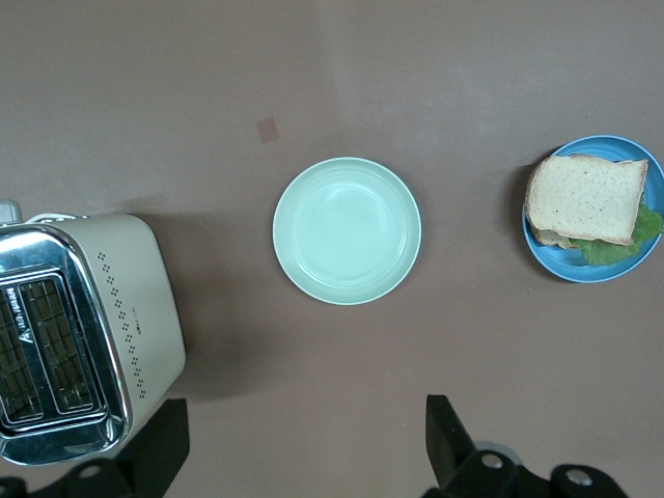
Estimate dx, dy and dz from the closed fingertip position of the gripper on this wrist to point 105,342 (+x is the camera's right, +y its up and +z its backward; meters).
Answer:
(-0.220, -0.027, -0.236)

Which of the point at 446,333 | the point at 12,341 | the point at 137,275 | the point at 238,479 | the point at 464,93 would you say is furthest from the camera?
the point at 238,479

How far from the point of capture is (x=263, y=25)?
0.52 meters

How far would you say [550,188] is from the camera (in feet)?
1.66

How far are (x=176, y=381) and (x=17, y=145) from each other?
1.296 feet

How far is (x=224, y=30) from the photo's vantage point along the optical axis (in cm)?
52.1

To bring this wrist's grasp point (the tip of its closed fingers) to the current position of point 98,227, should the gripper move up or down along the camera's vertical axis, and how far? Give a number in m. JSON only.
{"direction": "up", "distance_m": 0.091}

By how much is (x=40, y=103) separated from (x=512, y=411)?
802 mm

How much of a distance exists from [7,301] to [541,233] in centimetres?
62.4

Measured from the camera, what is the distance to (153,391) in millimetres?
468

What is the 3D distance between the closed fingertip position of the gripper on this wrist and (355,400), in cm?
47.1

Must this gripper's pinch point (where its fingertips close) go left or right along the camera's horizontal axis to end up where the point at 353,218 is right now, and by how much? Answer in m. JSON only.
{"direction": "right", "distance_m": 0.035}

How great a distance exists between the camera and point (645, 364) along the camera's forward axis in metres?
0.60

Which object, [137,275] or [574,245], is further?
[574,245]

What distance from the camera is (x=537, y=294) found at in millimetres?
580

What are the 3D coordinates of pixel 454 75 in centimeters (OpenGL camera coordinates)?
(15.9, 23.7, -53.1)

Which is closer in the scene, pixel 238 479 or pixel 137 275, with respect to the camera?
pixel 137 275

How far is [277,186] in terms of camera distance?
1.817 feet

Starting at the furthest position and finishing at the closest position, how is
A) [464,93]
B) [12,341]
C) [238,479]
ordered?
[238,479], [464,93], [12,341]

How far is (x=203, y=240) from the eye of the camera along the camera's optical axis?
0.56 m

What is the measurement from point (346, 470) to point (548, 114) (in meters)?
0.60

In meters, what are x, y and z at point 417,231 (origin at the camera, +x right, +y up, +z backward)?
(0.110, 0.029, -0.539)

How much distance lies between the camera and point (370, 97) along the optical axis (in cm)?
53.5

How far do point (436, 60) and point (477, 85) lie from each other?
65 millimetres

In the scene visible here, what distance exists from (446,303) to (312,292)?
0.639ft

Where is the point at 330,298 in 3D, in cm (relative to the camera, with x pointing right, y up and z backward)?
(-0.7, -6.2, -55.7)

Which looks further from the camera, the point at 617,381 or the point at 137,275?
the point at 617,381
